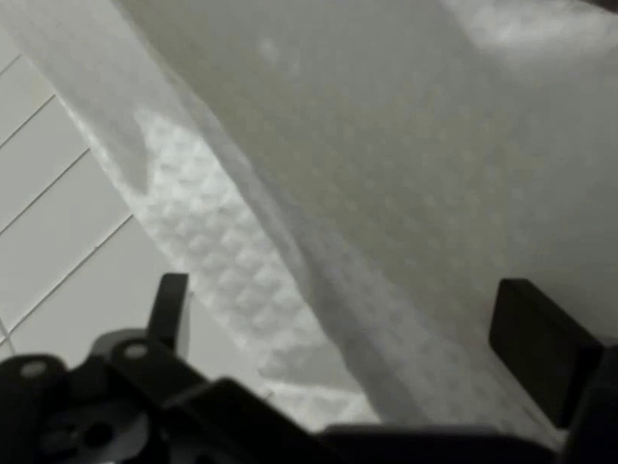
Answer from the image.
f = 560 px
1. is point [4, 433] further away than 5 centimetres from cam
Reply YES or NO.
YES
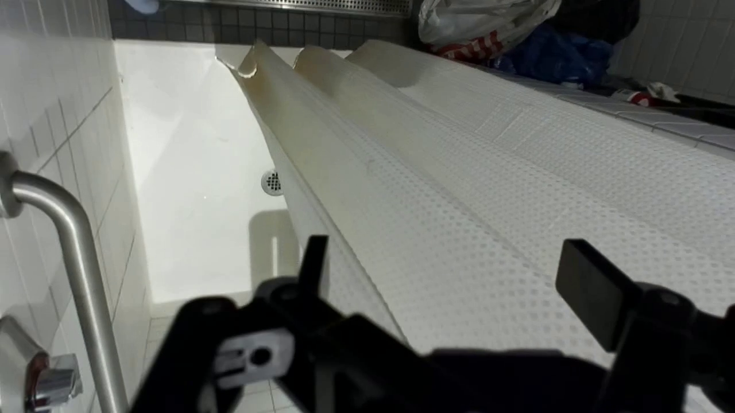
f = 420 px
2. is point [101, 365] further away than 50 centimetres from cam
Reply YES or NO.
YES
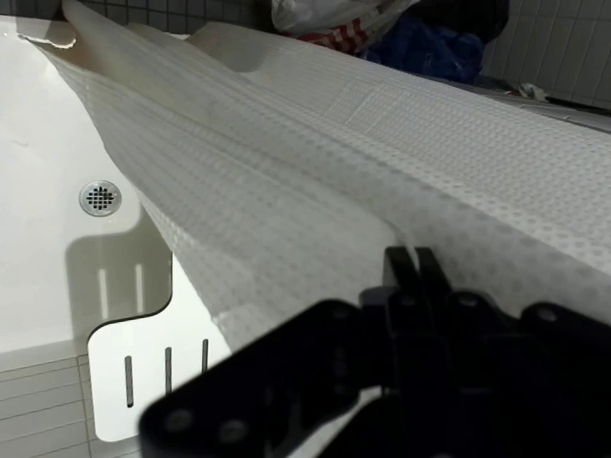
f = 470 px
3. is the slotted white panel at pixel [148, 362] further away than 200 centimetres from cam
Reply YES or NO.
NO
